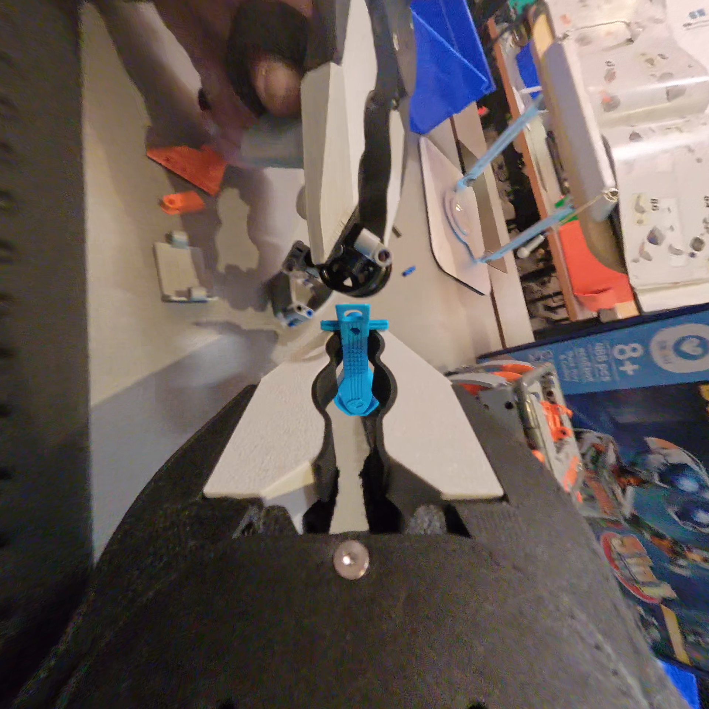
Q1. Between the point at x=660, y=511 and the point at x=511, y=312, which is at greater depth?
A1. the point at x=511, y=312

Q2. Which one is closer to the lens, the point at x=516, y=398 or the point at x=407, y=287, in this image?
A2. the point at x=516, y=398

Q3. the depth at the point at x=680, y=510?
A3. 26.9 cm

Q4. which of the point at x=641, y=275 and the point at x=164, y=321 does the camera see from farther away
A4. the point at x=641, y=275

